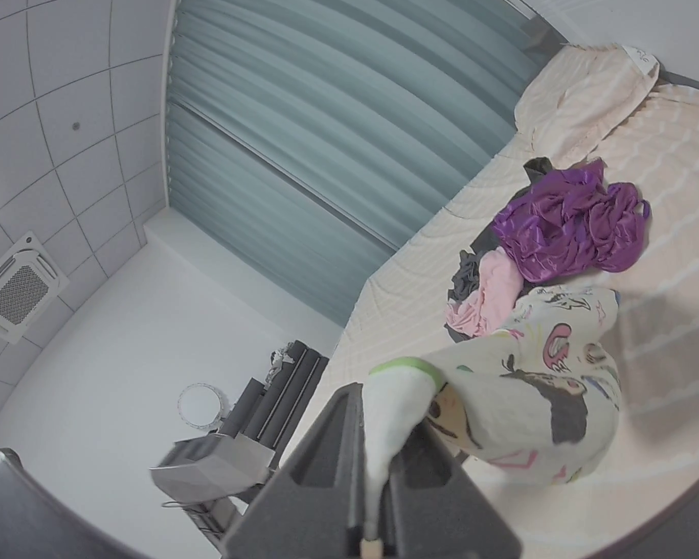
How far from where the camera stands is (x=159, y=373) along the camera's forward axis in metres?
2.57

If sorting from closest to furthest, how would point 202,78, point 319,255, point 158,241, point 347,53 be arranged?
point 347,53 → point 202,78 → point 319,255 → point 158,241

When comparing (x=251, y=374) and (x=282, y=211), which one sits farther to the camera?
(x=251, y=374)

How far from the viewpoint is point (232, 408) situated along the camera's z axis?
2742 mm

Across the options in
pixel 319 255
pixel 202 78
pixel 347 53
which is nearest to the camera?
pixel 347 53

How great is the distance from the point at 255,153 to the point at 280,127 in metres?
0.37

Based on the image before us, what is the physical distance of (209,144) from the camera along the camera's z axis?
6.821 ft

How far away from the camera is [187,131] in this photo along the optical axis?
2.06 metres

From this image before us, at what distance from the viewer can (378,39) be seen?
1096mm

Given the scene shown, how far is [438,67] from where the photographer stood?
1107 millimetres

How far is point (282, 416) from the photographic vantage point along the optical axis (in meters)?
2.63

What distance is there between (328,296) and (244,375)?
137.6cm

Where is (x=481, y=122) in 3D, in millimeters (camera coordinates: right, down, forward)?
(749, -871, 1227)

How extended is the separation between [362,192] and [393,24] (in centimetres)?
113.0

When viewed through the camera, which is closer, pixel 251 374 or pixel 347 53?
pixel 347 53

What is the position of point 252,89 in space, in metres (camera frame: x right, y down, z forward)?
(-0.725, -1.352, 1.561)

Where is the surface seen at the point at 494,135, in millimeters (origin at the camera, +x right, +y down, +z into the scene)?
(828, -807, 1245)

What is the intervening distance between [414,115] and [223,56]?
1487 mm

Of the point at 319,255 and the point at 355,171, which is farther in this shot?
the point at 319,255

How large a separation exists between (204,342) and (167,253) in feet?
3.97

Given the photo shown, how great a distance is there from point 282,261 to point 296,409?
1.61 meters

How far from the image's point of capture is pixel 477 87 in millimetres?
1113

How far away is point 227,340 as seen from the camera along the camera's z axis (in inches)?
120.35
